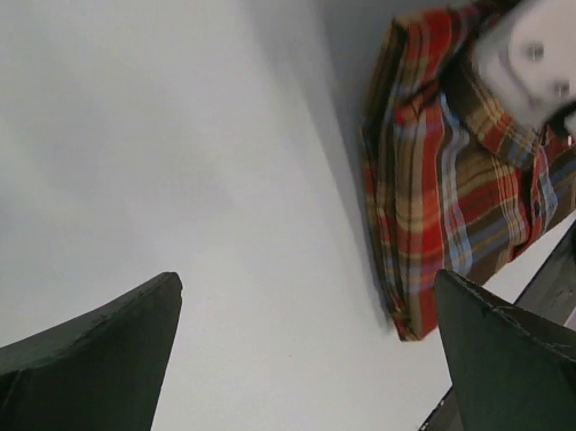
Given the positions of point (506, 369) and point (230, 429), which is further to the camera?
point (230, 429)

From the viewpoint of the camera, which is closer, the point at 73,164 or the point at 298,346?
the point at 73,164

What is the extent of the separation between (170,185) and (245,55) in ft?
0.25

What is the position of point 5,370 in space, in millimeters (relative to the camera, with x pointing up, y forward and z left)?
(-25, 70, 45)

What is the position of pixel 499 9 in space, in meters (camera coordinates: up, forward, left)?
(0.118, 0.243, -0.121)

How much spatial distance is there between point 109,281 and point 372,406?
0.752 feet

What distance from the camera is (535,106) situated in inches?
7.48

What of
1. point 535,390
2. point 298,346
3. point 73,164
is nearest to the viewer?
point 535,390

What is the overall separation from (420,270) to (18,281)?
0.22m

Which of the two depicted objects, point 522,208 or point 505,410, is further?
point 522,208

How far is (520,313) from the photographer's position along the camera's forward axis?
0.10 metres

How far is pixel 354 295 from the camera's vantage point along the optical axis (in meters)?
0.30

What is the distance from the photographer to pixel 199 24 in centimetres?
20.7

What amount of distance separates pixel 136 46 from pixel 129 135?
0.04m

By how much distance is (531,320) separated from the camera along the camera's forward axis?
92 mm

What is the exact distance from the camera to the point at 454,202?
28.6 cm

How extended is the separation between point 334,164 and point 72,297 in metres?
0.16

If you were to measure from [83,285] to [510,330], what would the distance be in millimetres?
171

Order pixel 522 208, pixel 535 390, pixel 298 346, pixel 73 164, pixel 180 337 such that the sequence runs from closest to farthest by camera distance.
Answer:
1. pixel 535 390
2. pixel 73 164
3. pixel 180 337
4. pixel 298 346
5. pixel 522 208

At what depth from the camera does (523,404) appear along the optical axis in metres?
0.08

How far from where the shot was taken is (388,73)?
245 millimetres

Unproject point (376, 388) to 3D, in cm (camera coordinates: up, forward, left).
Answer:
(-13.4, 32.9, -6.9)

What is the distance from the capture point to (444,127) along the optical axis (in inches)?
10.16
